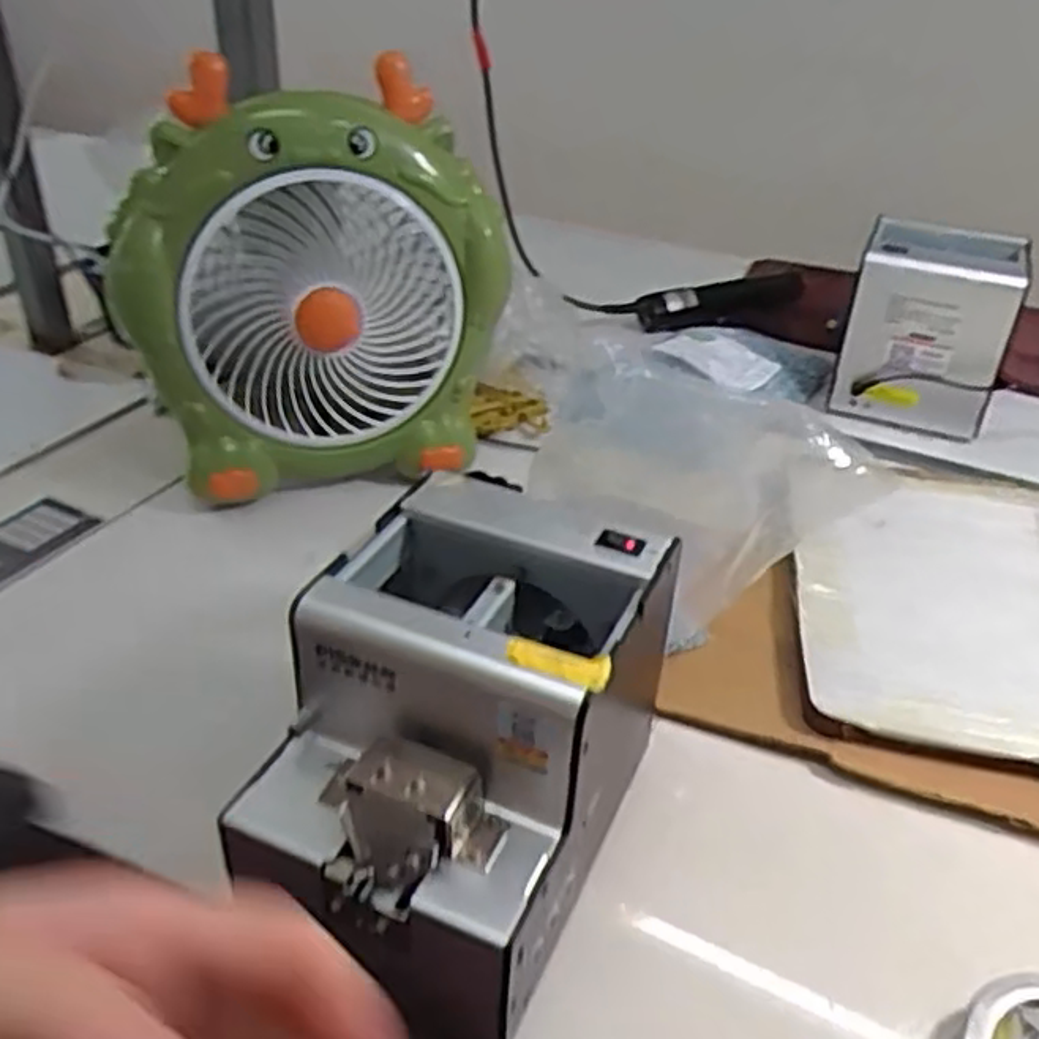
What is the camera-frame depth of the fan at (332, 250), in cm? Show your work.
Edge pixels: (217, 53), (217, 507)
Real size across the line of sight ≈ 30.8 cm
Size in pixels = 507 - 53 = 454 px
Focal length ≈ 970 px
Distance from the camera = focal length · real size / size in pixels = 970 · 30.8 / 454 = 65.8 cm
